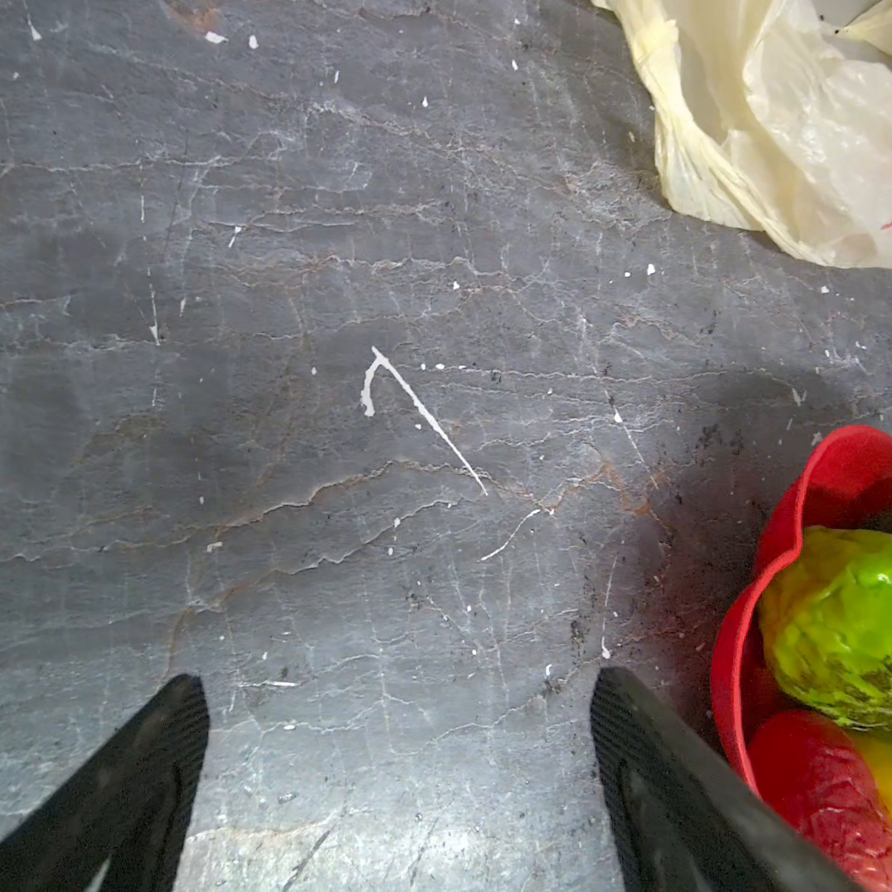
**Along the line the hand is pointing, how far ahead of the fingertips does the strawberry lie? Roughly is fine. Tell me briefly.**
About 41 mm, forward only.

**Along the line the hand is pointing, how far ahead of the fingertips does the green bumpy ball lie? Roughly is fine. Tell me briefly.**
About 71 mm, forward only.

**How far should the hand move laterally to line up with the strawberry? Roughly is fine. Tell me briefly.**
Should be 145 mm right.

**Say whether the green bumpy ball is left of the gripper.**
no

